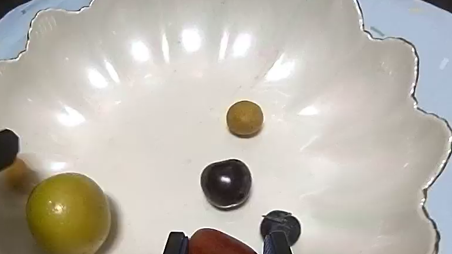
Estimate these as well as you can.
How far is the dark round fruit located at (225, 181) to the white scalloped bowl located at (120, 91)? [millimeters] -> 119
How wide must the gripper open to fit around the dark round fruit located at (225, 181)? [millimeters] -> 27
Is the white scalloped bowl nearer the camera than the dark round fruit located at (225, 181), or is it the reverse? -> dark round fruit
